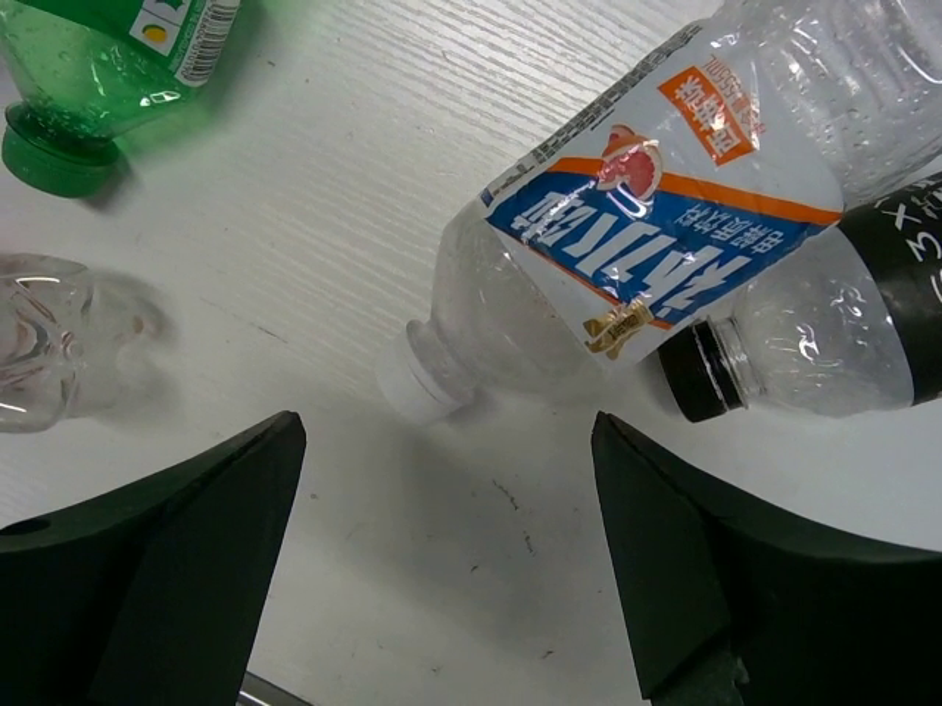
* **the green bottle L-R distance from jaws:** left: 10.8 cm
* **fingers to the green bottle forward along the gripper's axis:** 9.8 cm
